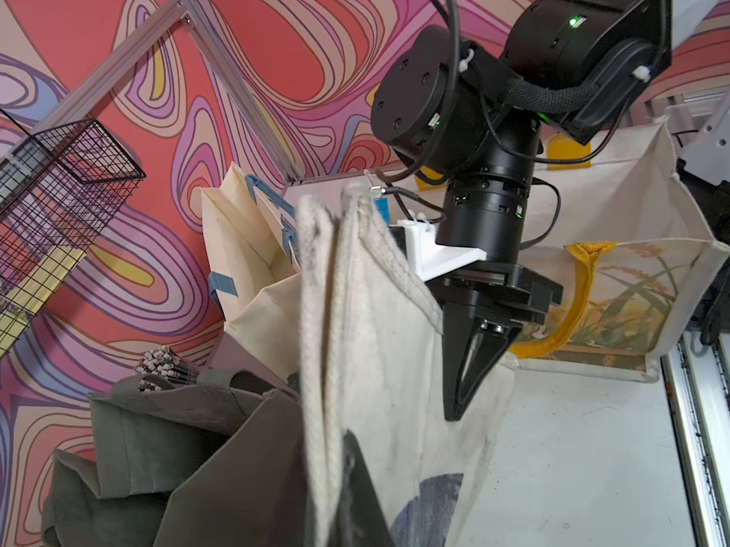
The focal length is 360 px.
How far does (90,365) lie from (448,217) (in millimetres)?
607

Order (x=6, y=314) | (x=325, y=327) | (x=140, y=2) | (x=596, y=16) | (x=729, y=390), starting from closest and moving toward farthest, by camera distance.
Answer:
(x=325, y=327) < (x=596, y=16) < (x=6, y=314) < (x=729, y=390) < (x=140, y=2)

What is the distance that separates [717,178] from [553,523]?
0.37 meters

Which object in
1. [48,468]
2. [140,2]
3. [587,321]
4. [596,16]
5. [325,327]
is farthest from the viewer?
[140,2]

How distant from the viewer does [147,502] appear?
0.36 meters

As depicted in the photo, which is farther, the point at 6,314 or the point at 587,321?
the point at 587,321

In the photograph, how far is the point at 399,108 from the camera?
22.1 cm

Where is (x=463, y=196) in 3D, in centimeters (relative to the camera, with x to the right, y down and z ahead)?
(6.6, -5.0, 25.6)

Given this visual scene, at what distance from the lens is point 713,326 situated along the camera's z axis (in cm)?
45.9

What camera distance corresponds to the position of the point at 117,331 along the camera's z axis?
0.58 meters

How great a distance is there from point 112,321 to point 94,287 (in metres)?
0.06

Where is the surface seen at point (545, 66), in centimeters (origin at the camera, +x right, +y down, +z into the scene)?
(11.1, -12.2, 23.4)

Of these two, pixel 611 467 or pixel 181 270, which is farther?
pixel 181 270

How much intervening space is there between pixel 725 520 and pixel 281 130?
93.0 cm

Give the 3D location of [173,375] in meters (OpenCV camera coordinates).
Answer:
(-0.274, 0.136, 0.491)

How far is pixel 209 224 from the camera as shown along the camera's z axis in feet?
1.84

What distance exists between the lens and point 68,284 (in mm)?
514

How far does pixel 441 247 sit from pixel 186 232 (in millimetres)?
634

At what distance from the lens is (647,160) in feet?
1.24

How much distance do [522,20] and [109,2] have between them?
686 millimetres

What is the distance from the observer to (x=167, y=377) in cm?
48.2

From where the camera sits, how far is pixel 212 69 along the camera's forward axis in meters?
0.75

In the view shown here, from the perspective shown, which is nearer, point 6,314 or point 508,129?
point 508,129
